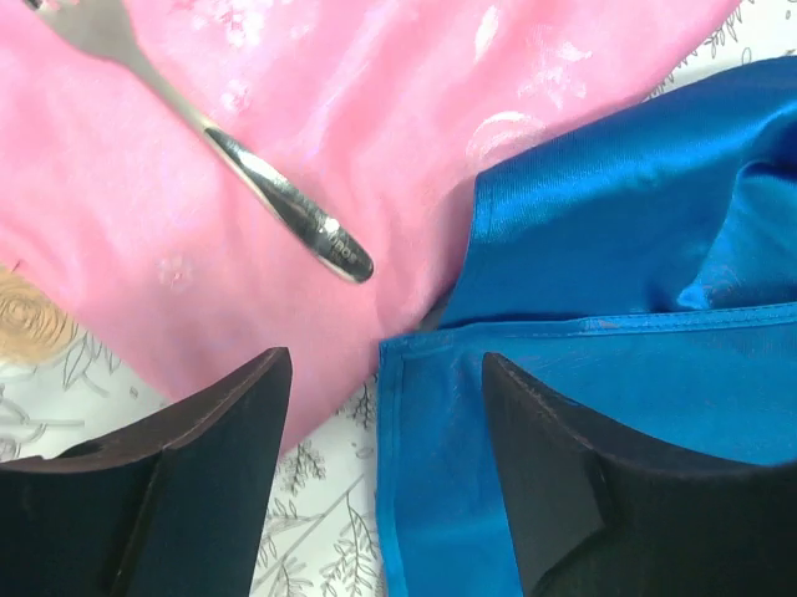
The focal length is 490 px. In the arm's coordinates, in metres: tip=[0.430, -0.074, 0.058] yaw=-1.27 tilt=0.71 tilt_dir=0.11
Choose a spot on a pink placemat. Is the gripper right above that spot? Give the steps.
Pink placemat: at (374, 124)
Going straight down, the gripper lands at: (370, 333)
Gap right in the image: about 0.002 m
Gap up in the image: about 0.075 m
Image right, in the arm's axes = (cos(yaw), sin(yaw)) = (cos(-1.27), sin(-1.27)) = (0.296, -0.955)
Image up, in the arm's axes = (-sin(yaw), cos(yaw)) = (0.955, 0.296)
Move = gap right * image right + gap up * image up = 0.002 * (0.296, -0.955) + 0.075 * (0.955, 0.296) = (0.072, 0.020) m
Goal = tip + move = (0.430, -0.074) + (0.072, 0.020) = (0.502, -0.054) m
Distance to move = sqrt(0.072^2 + 0.020^2) = 0.075 m
Lined up (within 0.02 m)? 0.075 >= 0.02, so no
